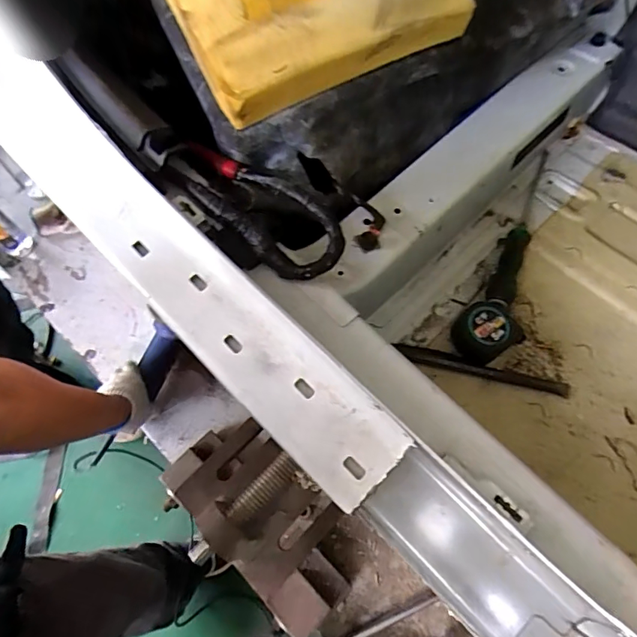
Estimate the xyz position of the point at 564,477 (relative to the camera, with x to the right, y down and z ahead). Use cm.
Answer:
(25.6, 16.6, 48.7)

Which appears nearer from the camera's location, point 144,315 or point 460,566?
point 460,566

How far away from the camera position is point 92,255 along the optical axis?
1.001 metres

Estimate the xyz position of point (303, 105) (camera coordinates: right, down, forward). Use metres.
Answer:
(-0.015, -0.221, 0.482)

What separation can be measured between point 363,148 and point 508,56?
22.3 centimetres

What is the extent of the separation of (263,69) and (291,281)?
19.8 cm

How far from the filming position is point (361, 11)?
44.9 cm

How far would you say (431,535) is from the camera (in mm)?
377

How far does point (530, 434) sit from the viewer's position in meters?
0.508

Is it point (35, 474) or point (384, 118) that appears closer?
point (384, 118)

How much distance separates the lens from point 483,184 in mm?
569

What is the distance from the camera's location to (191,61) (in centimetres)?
49.2

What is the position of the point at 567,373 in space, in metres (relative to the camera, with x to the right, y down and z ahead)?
(0.289, 0.064, 0.541)

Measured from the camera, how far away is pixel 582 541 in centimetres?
35.8

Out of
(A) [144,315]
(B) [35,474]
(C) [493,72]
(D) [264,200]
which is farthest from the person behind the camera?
(B) [35,474]

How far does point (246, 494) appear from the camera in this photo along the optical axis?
0.532m

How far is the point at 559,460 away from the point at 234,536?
14.05 inches

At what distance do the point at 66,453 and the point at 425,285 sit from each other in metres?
1.207

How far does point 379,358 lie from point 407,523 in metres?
0.139

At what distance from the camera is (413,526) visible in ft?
1.252

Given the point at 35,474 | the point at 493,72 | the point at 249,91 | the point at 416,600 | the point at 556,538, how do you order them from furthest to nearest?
the point at 35,474, the point at 416,600, the point at 493,72, the point at 249,91, the point at 556,538

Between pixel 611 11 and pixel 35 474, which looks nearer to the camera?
pixel 611 11

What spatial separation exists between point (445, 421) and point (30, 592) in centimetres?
51.6
